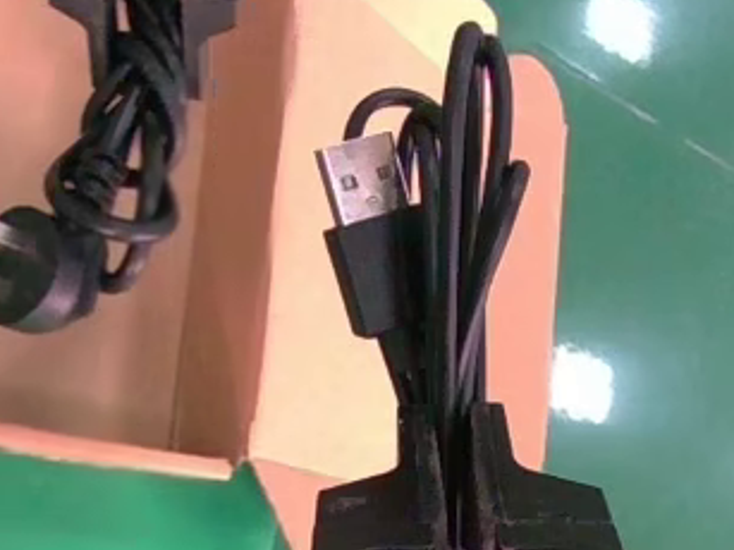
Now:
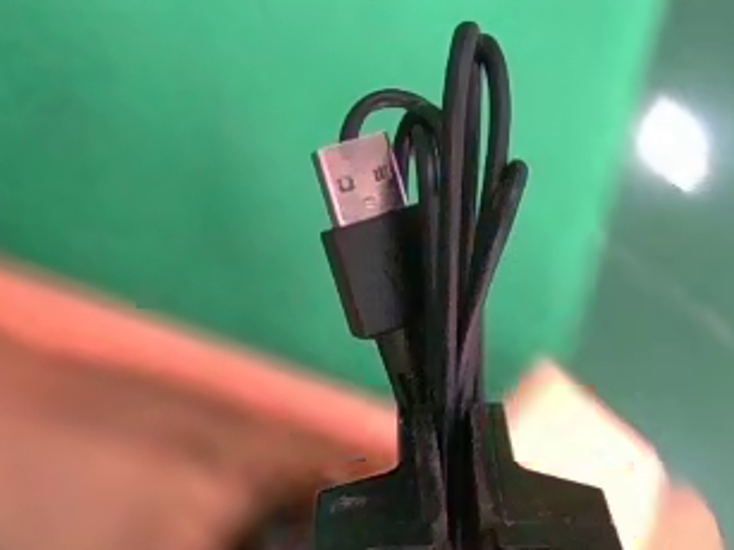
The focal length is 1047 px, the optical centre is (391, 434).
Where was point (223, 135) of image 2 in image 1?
out of view
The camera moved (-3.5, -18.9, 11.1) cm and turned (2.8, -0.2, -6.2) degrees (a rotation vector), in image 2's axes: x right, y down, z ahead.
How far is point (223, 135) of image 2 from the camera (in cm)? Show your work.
Same point in image 1: out of view, so can't triangulate
Estimated depth ≈ 35.2 cm
